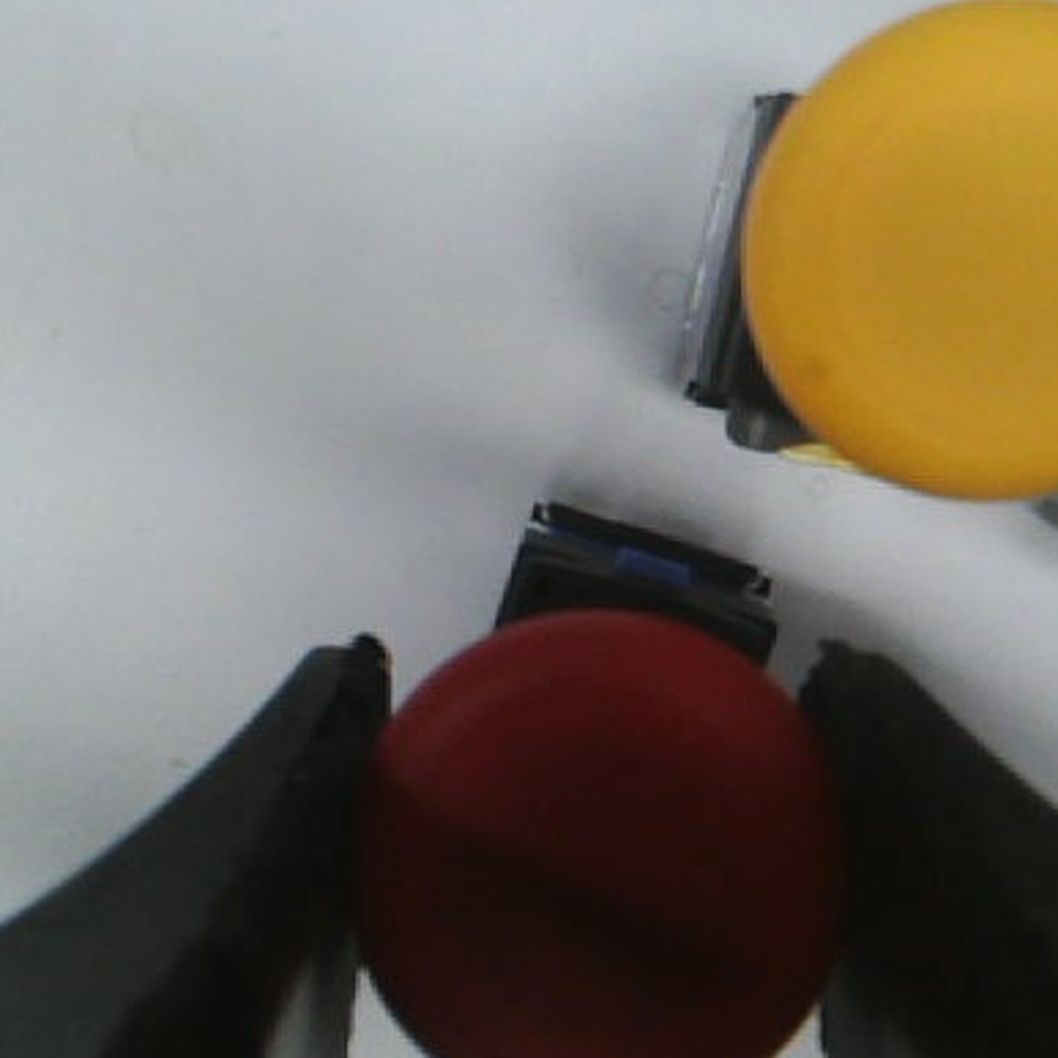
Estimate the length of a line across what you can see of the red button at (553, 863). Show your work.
Real size ~ 3.7 cm
Edge pixels: (363, 848), (837, 886)
Apparent size = sqrt((837 - 363)**2 + (886 - 848)**2) = 476 px
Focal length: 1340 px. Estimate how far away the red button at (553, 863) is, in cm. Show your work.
Distance = focal length * real size / apparent size = 1340 * 3.7 / 476 = 10.4 cm
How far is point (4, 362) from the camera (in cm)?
17.3
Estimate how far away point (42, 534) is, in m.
0.175
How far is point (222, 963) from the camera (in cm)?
7.3
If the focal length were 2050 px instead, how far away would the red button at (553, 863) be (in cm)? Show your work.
Distance = focal length * real size / apparent size = 2050 * 3.7 / 476 = 15.9 cm
